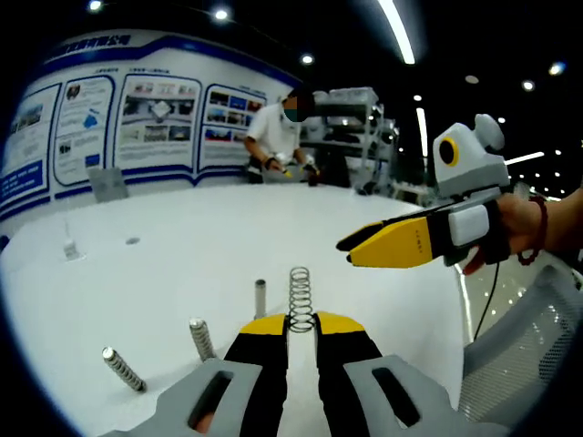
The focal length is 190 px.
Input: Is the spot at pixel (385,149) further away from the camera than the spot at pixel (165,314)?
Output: Yes.
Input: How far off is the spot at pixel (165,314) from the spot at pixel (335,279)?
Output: It comes to 0.9 feet.
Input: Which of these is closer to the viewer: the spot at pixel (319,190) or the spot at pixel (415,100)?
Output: The spot at pixel (319,190) is in front.
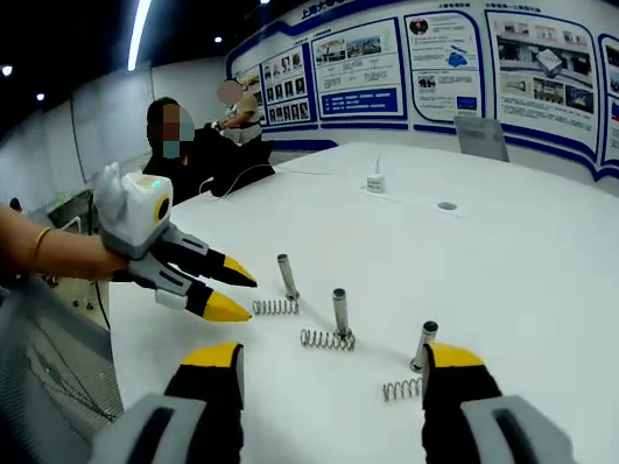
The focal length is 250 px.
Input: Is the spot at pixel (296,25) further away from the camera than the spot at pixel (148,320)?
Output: Yes.
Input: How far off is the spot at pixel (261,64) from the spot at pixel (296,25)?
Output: It comes to 3.3 feet.
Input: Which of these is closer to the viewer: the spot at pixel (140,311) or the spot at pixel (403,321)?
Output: The spot at pixel (403,321) is in front.
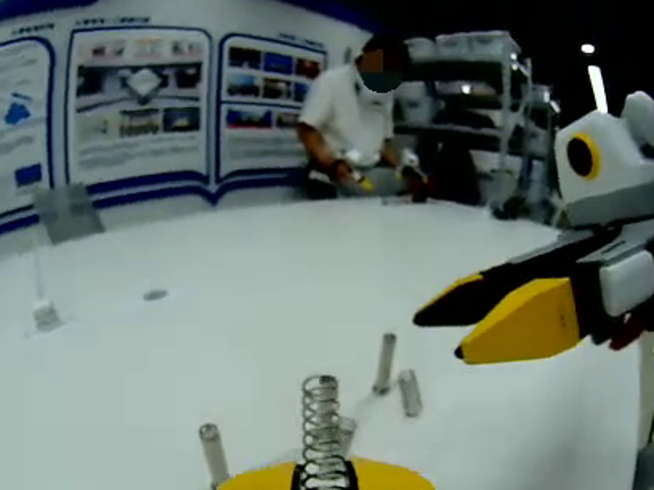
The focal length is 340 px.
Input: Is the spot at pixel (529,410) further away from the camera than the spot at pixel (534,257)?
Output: Yes.
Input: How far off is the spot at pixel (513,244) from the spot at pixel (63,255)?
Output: It comes to 4.1 feet.
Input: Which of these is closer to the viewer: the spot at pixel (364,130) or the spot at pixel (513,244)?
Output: The spot at pixel (513,244) is in front.
